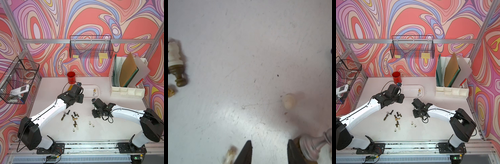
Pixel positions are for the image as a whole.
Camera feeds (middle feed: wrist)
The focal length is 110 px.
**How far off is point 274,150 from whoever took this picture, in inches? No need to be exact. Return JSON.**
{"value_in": 6}

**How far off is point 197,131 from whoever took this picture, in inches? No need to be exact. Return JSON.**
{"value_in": 7}

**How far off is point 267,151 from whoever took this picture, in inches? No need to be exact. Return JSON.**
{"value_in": 6}

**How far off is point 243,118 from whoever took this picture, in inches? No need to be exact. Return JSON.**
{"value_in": 6}

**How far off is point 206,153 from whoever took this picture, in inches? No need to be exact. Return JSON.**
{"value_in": 7}

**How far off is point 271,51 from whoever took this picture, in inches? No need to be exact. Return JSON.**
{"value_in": 5}

